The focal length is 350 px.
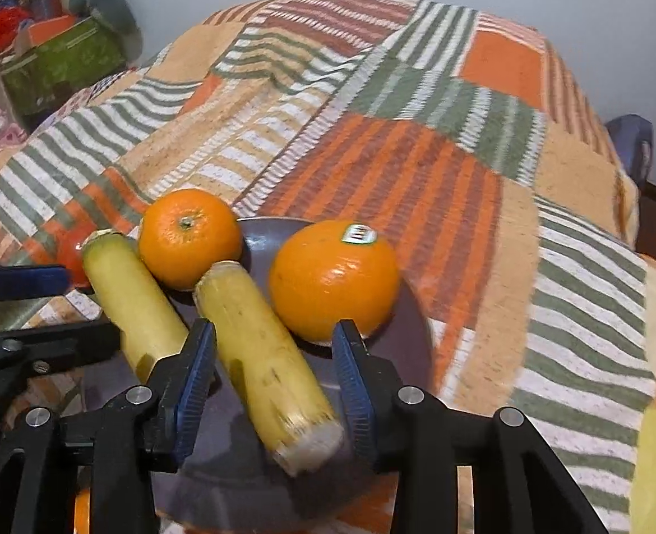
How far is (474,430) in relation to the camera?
0.07 meters

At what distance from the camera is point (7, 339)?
7.5 centimetres

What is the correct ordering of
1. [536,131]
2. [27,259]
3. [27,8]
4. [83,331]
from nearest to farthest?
[83,331] < [27,259] < [536,131] < [27,8]

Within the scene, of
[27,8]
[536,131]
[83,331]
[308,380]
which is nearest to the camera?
[83,331]

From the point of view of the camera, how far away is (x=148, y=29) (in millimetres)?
1099

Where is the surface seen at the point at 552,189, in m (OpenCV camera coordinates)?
(0.227, -0.071, 0.287)

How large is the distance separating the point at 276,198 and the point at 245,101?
5.90 inches

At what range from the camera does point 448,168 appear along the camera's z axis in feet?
0.91

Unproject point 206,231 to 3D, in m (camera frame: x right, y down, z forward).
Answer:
(-0.066, -0.019, 0.181)

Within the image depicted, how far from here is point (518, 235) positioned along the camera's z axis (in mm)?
226

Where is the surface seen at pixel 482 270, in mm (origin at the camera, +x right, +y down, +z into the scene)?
(100, 4, 208)

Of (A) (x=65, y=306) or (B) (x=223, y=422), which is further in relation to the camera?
(A) (x=65, y=306)

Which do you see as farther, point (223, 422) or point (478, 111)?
point (478, 111)

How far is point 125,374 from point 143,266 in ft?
0.21

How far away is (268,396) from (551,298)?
18.6cm

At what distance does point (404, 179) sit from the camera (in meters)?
0.27

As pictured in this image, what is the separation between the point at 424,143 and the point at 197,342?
0.26m

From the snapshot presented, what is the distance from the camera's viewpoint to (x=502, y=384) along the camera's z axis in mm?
166

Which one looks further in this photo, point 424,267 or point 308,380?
point 424,267

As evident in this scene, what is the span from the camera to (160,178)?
0.28m

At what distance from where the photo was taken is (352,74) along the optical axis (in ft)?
1.08

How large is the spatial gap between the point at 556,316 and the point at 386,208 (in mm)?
143

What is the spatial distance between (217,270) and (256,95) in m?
0.24
